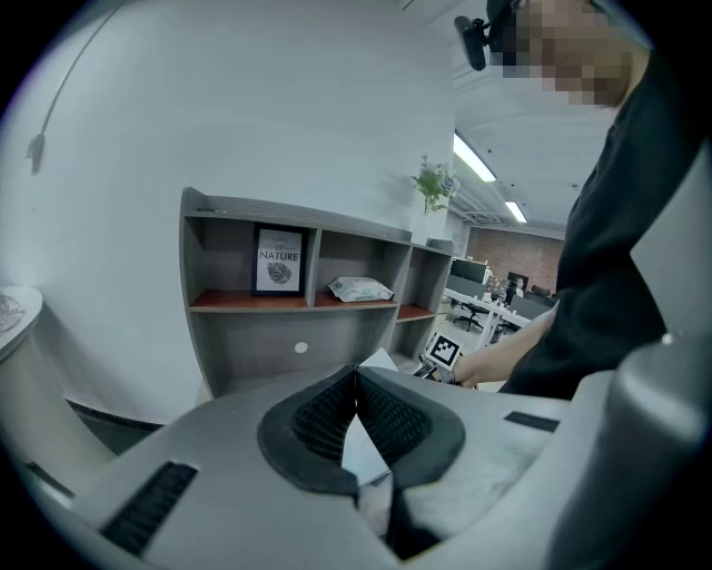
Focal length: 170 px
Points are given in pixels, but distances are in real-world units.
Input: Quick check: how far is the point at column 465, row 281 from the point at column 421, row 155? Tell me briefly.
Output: Somewhere around 2443 mm.
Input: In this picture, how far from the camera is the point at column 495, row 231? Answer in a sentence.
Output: The depth is 3951 mm.
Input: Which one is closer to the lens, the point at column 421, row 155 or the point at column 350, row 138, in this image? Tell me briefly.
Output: the point at column 350, row 138
